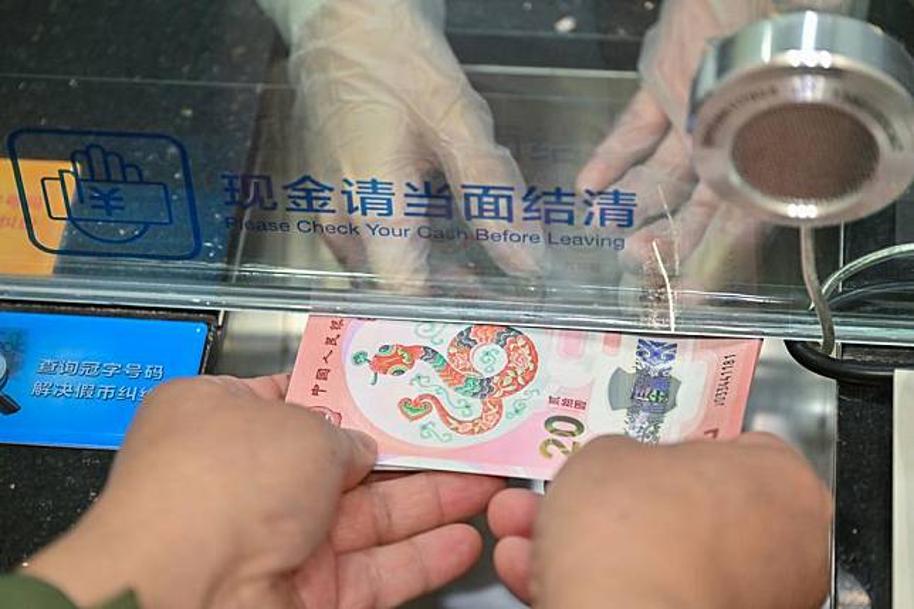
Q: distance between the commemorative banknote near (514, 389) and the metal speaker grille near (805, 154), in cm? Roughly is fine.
Just about 15 cm.
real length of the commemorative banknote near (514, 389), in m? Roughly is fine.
My estimate is 0.15 m.
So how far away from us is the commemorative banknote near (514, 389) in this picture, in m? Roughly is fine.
That's 0.57 m.
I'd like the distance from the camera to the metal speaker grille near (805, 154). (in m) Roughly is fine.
It's about 0.46 m away.
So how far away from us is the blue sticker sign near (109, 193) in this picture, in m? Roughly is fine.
Somewhere near 0.56 m.
